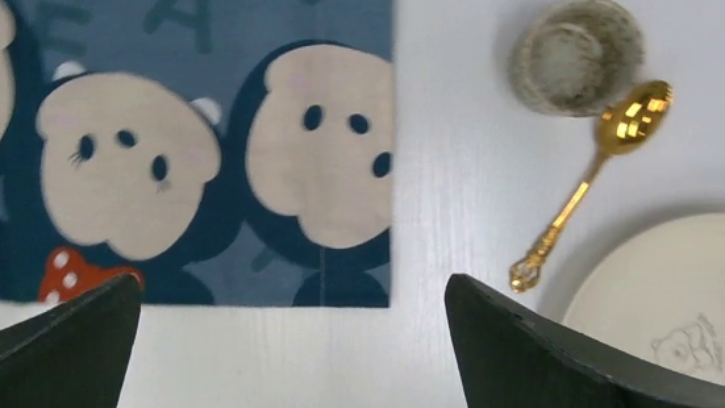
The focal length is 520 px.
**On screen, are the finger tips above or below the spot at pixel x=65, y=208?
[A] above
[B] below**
B

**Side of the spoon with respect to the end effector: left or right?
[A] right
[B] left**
A

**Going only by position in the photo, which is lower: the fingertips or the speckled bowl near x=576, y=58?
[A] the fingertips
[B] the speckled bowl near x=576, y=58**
A

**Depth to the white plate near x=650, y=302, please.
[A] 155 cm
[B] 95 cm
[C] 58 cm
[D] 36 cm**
D

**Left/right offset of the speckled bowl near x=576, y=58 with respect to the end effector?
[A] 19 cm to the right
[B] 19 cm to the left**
A

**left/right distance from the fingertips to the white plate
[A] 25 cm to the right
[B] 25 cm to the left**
A

